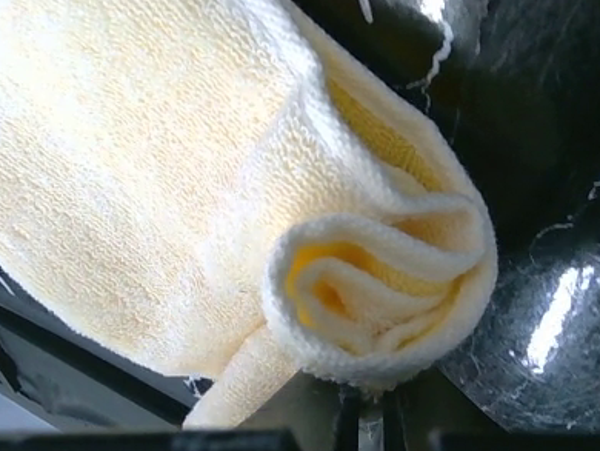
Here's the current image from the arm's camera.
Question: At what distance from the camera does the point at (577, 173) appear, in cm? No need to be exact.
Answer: 10 cm.

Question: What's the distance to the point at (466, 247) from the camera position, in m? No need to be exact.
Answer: 0.10 m.

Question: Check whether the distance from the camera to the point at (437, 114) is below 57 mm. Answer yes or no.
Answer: No.

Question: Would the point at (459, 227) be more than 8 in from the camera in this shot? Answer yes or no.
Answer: No.

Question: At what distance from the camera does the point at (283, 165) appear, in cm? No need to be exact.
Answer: 11 cm.

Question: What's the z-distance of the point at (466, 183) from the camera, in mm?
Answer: 102 mm.

